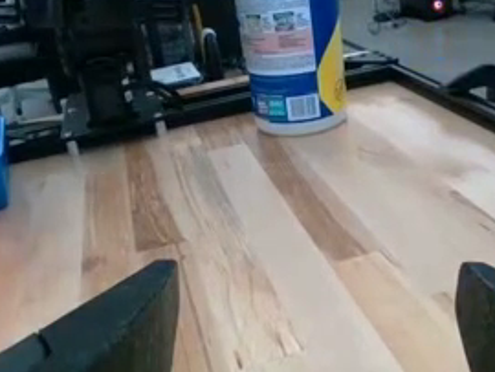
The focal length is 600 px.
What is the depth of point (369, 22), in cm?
497.5
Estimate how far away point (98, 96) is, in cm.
71.0
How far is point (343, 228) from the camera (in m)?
0.455
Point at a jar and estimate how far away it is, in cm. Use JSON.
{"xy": [286, 26], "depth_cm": 59.9}
